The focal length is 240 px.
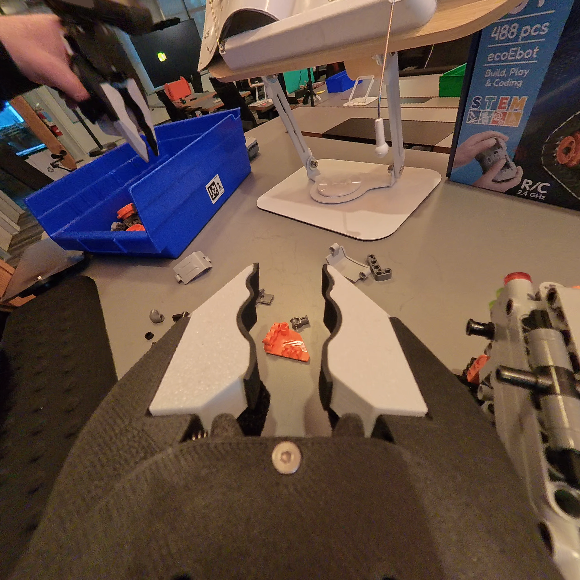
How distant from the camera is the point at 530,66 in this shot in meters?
0.199

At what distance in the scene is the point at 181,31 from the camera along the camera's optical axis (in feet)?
14.685

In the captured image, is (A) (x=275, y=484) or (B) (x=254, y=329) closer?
(A) (x=275, y=484)

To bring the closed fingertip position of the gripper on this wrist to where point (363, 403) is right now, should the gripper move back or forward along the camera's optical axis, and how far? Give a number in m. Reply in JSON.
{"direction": "back", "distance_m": 0.088}

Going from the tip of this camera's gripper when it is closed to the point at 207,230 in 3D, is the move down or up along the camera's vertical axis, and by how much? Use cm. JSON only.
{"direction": "up", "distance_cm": 7.6}

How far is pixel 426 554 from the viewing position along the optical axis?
38 millimetres

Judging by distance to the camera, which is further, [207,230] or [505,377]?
[207,230]

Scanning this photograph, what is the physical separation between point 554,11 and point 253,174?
0.401 metres

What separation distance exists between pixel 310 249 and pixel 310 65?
0.172 m

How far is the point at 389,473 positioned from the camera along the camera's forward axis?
0.047 metres

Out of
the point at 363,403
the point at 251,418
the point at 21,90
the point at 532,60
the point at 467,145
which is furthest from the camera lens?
the point at 21,90

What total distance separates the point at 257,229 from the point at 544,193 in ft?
1.024

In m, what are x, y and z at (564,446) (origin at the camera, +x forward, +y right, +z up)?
(0.054, 0.060, -0.034)

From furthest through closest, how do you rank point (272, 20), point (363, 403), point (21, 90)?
1. point (21, 90)
2. point (272, 20)
3. point (363, 403)

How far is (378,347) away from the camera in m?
0.080

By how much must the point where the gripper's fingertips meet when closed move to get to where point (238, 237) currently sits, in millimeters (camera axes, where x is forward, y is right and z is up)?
(184, -72, 58)

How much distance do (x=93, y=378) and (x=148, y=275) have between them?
0.496ft

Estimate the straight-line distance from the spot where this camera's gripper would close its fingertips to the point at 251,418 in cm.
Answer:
11.1

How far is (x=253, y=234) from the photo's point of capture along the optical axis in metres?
0.333

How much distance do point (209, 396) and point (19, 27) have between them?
50.8 centimetres

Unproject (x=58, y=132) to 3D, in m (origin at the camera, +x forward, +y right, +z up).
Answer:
(3.690, -3.506, 2.384)

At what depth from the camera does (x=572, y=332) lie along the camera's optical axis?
67 mm

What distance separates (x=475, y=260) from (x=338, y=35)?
217 mm

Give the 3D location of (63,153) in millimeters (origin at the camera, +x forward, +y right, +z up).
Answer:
(2121, -1973, 1186)

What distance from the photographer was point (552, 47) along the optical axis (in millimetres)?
185

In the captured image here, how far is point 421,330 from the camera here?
18.7 centimetres

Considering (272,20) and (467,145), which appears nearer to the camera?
(272,20)
